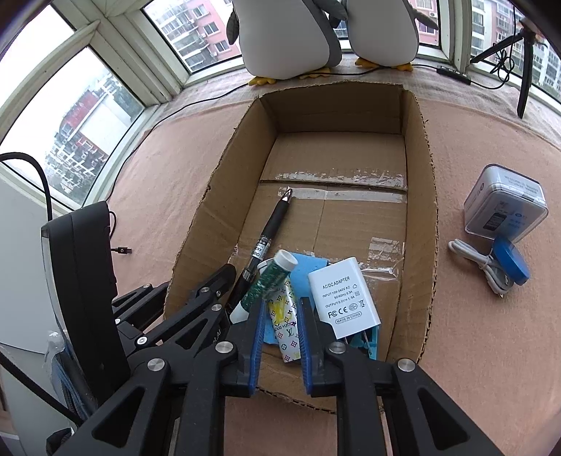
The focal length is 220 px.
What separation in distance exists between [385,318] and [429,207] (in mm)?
86

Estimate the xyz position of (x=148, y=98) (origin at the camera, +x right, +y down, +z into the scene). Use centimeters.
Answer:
(-37.6, -38.2, 48.8)

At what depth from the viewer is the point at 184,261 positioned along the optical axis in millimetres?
164

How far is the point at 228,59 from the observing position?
1.494 feet

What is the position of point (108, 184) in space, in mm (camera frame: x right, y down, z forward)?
(-409, -112, 414)

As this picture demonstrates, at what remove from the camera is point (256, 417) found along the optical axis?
143mm

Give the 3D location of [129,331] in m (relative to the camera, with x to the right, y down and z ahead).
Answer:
(-0.098, 0.065, 0.109)

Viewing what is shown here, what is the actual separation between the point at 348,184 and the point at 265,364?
0.174 m

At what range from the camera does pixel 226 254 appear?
20.9 cm

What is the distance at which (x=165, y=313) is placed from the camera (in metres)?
0.145

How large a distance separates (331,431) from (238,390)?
136 millimetres

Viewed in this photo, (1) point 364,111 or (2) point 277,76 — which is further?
(2) point 277,76

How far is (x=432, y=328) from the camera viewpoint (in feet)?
0.440

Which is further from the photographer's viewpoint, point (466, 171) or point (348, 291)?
point (466, 171)

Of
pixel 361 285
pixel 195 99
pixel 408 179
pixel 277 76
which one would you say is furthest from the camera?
pixel 195 99

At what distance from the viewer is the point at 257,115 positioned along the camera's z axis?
0.751ft

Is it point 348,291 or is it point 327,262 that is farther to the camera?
point 327,262

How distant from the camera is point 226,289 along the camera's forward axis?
7.02 inches

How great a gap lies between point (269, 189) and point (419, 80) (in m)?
0.317

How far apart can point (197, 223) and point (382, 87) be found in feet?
0.702

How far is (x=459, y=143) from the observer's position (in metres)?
0.191

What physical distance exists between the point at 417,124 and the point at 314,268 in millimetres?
152

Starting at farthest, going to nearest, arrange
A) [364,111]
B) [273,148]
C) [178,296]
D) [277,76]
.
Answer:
[277,76] → [273,148] → [364,111] → [178,296]
